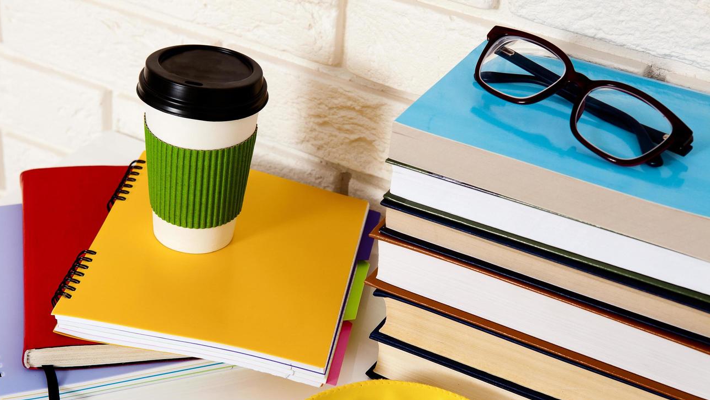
The black plastic cup lid at [202, 83] has a depth from the camera of 67.8 cm.
Looking through the camera, the point at [599, 123] is about 63.7 cm away.
Judging by eye, the eyeglasses at [592, 100] are 64.7 cm from the camera.
The lavender notebook at [4, 316] is at a depth of 72.3 cm.
The 3D distance between the lavender notebook at [4, 316] and the red notebook at [58, 250] comes to 6.1 cm.
From the viewpoint of this photo, the red notebook at [58, 250] is 75.5 cm away.
